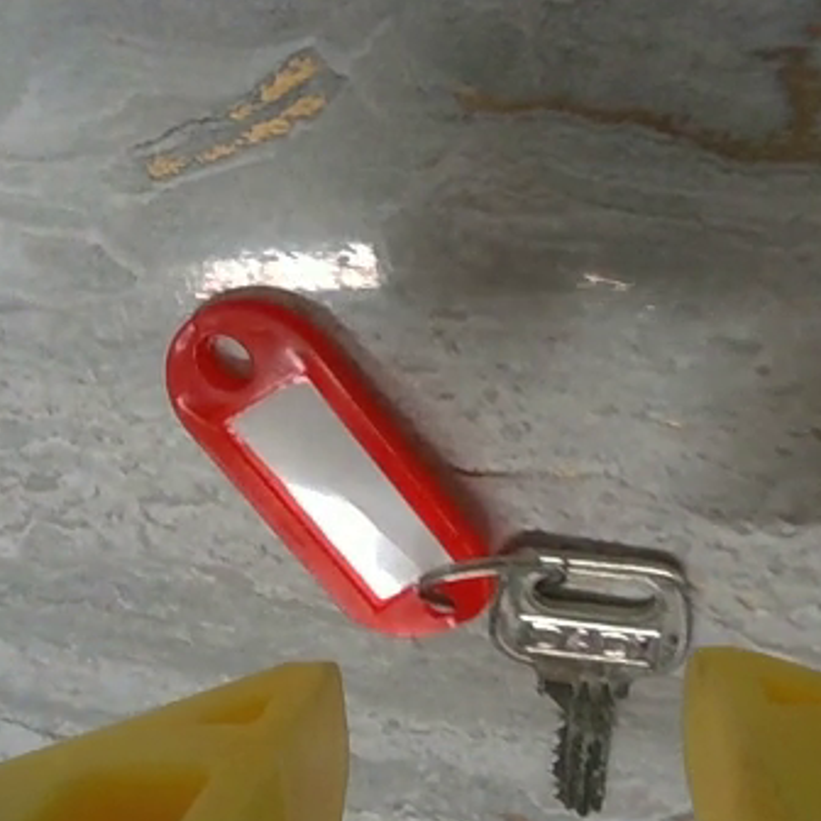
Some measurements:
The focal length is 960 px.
Query: The silver key @ (592, 614) would vanish from the frame earliest under a pan in which direction, left or right?
Result: Left
Query: Turn the image a quarter turn counterclockwise. Which of the red key @ (284, 411) or the silver key @ (592, 614) would then be further left?
Result: The red key
Query: Tapping the red key @ (284, 411) on its right side as the camera sees it: will that move the red key @ (284, 411) away from the silver key @ (592, 614)?
Result: Yes
